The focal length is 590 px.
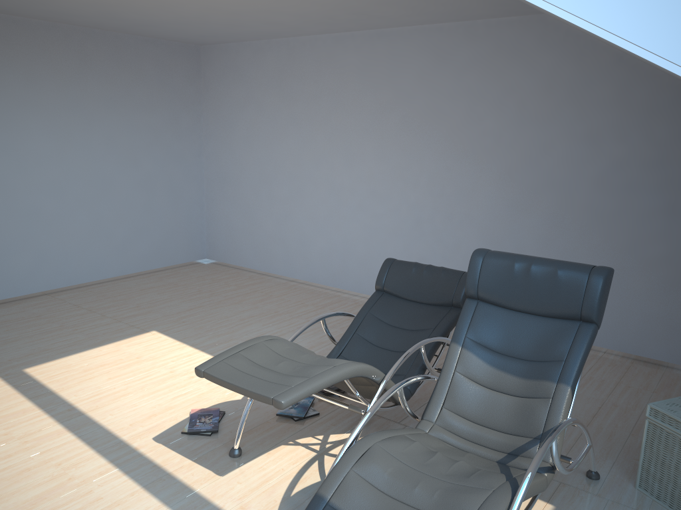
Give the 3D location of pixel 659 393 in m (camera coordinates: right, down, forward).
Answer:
(2.42, 1.05, 4.48)

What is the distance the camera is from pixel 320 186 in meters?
6.97

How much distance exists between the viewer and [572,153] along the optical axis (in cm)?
520

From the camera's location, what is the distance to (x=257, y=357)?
3168 millimetres

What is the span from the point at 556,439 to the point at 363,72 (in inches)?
189

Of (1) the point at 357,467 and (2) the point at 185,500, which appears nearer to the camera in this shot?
(1) the point at 357,467

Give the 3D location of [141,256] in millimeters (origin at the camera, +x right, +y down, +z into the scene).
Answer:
(-2547, 21, 7567)

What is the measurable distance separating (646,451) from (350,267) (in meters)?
4.11

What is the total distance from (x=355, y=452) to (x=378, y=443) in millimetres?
129

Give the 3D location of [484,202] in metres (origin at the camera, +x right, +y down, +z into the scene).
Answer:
(1.41, -0.51, 5.77)

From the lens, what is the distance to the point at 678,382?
4681 millimetres

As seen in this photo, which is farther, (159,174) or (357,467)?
(159,174)

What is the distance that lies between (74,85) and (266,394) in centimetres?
525

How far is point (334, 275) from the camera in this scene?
7046 mm

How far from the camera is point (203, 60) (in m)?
7.85

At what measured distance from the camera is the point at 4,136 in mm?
6038

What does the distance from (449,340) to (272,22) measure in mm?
3868

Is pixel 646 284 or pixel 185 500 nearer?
pixel 185 500

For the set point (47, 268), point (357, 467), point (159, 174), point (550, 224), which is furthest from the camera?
point (159, 174)

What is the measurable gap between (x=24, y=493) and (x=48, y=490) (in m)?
0.11

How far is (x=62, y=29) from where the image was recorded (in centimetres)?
634

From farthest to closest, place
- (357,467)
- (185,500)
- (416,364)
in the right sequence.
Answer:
(416,364) > (185,500) > (357,467)

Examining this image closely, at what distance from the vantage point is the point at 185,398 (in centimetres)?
419
